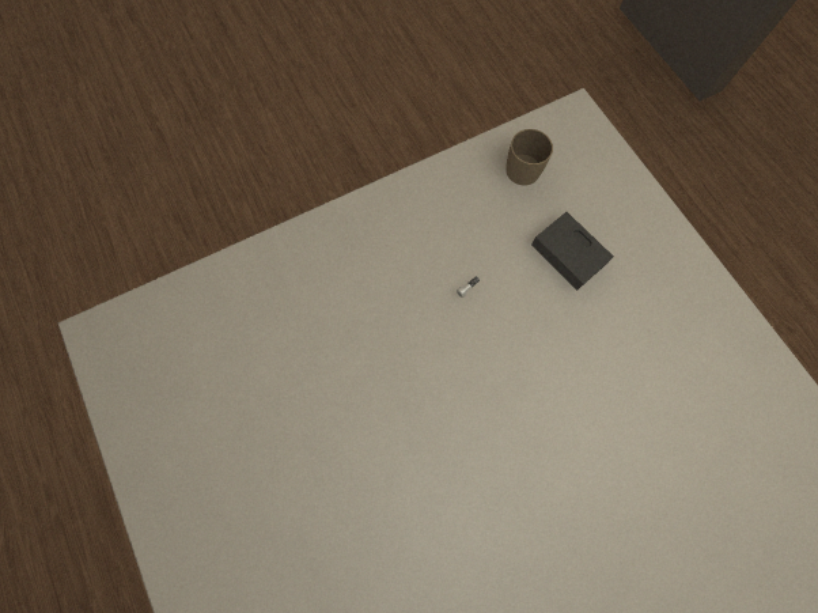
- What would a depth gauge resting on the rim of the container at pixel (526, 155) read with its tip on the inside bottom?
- 5 centimeters.
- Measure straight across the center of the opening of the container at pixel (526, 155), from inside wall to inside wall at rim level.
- 5 centimeters.
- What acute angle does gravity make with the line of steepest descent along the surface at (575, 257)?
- 90 deg.
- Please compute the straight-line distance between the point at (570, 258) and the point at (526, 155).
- 16 centimeters.
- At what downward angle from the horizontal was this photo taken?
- 72 deg.
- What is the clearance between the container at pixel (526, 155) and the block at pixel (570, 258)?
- 6 centimeters.
